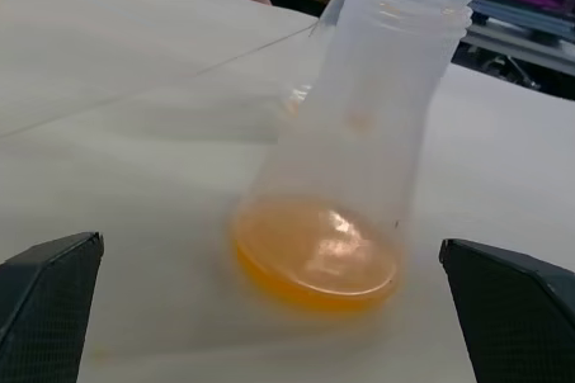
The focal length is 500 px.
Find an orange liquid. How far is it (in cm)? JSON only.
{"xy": [340, 275], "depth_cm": 23.2}
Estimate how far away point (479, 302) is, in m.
0.09
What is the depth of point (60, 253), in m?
0.08
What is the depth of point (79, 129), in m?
0.33
